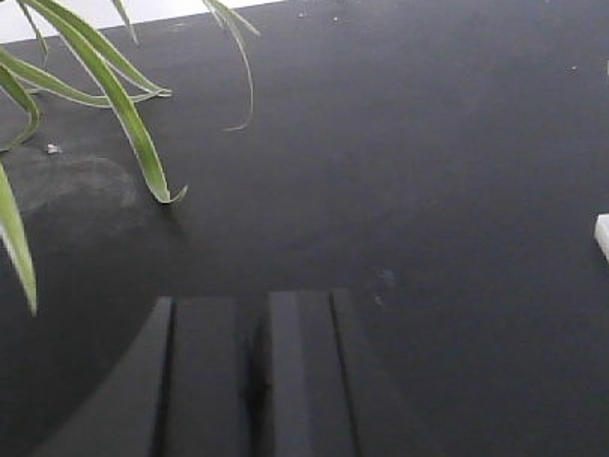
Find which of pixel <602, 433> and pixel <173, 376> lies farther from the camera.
Pixel <602, 433>.

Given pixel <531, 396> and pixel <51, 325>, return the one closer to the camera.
Pixel <531, 396>.

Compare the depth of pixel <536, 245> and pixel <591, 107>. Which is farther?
Pixel <591, 107>.

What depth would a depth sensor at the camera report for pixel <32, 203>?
18.6 inches.

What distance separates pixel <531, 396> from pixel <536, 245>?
4.0 inches.

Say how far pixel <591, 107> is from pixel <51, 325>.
14.6 inches.

